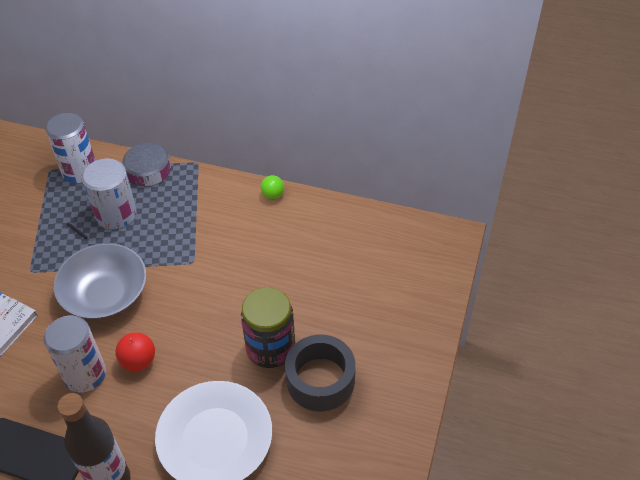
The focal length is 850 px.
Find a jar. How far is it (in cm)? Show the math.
Pixel: (267, 327)
Edge pixels: (243, 329), (293, 325)
Apparent size = √((293 − 243)² + (329 − 325)²) = 50 px
Real size ≈ 7.5 cm
Depth = focal length × real size / apparent size = 850 × 7.5 / 50 = 127.5 cm
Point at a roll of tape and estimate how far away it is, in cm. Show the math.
Pixel: (320, 351)
Edge pixels: (320, 335), (320, 410)
Apparent size = 410 − 335 = 75 px
Real size ≈ 11.3 cm
Depth = focal length × real size / apparent size = 850 × 11.3 / 75 = 128.1 cm
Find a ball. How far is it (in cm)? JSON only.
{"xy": [272, 187], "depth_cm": 151.0}
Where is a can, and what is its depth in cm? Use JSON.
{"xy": [147, 164], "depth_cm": 155.2}
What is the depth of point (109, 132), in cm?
207.9
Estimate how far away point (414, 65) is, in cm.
164.5
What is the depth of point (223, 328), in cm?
137.3
